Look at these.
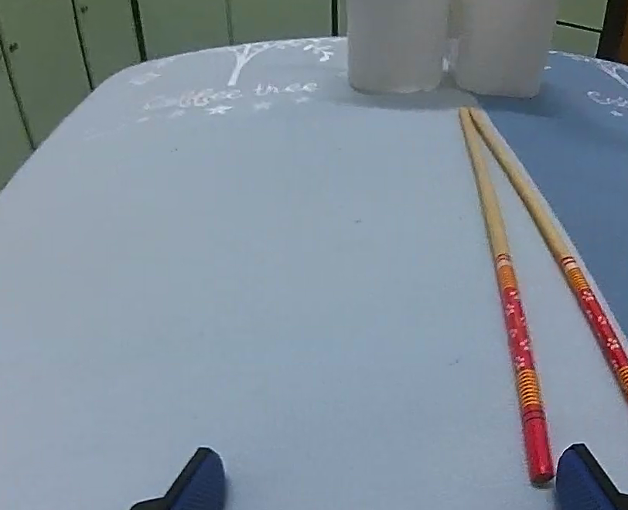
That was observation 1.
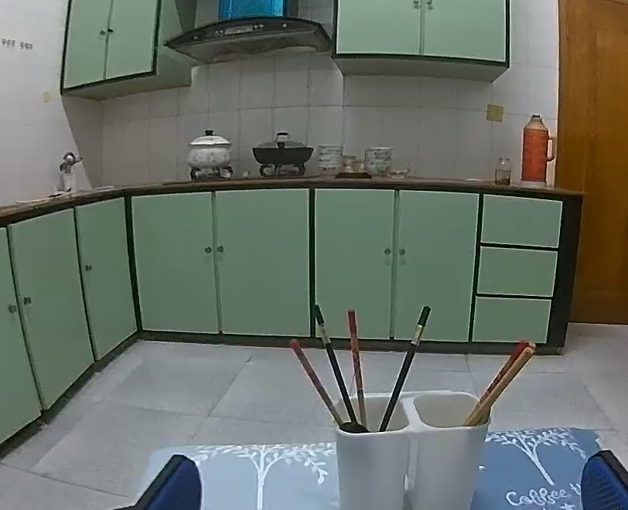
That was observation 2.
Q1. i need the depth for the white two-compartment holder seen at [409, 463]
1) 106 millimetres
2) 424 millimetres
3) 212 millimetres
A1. 2

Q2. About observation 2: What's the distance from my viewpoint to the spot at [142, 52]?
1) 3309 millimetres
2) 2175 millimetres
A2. 2

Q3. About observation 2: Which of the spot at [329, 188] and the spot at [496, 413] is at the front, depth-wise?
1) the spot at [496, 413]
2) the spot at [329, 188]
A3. 1

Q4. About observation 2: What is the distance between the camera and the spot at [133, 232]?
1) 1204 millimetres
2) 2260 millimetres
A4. 2

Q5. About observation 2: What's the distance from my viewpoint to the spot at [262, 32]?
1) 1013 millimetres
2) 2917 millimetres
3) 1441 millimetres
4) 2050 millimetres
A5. 4

